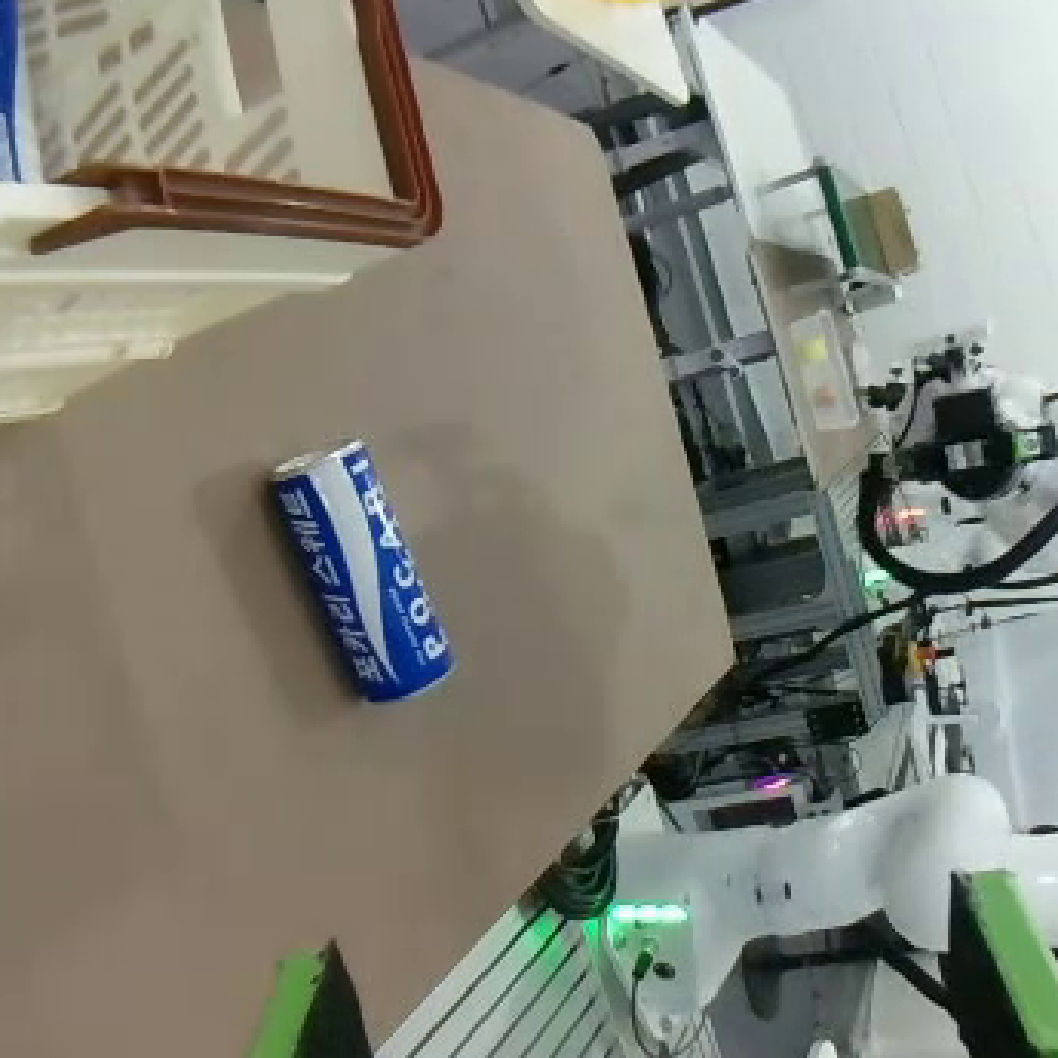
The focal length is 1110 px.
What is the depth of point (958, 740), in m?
3.258
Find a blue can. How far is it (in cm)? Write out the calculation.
Position in the image: (357, 562)
Endpoints: (311, 454), (414, 694)
Size in the image = sqrt((414 - 311)^2 + (694 - 454)^2) = 261 px
Physical size ≈ 13.5 cm
Depth = focal length * physical size / size in the image = 1110 * 13.5 / 261 = 57.4 cm
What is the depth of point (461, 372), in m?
0.763
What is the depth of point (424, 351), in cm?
71.8
